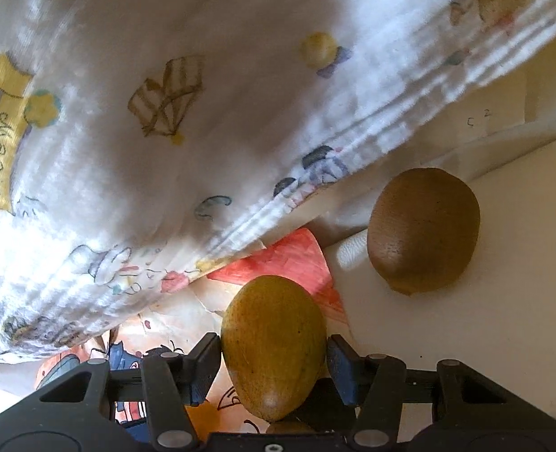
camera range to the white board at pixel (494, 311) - 13.5 centimeters
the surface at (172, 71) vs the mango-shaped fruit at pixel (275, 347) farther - the mango-shaped fruit at pixel (275, 347)
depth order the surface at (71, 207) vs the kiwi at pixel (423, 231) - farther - the kiwi at pixel (423, 231)
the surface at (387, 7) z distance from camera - 8.9 centimeters
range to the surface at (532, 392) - 10.4 centimeters
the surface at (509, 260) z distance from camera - 14.3 centimeters
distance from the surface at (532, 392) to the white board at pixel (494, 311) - 4.5 centimeters
